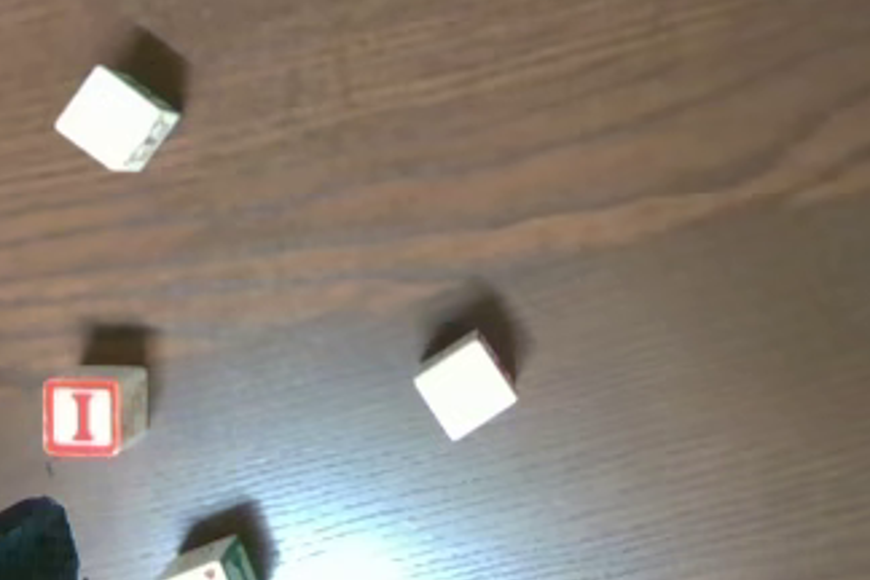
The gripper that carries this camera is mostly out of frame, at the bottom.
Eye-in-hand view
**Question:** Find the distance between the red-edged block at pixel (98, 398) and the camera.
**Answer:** 34.2 centimetres from the camera.

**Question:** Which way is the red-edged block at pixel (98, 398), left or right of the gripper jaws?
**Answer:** Left, no doubt.

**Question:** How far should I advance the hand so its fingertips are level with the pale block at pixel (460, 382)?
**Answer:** Approximately 21.8 centimetres.

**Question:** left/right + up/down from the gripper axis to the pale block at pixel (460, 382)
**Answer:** It's 1.1 centimetres left and 12.1 centimetres down in the gripper's frame.

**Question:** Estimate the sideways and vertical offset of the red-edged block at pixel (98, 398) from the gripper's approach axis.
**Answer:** It's 15.4 centimetres left and 12.7 centimetres down.

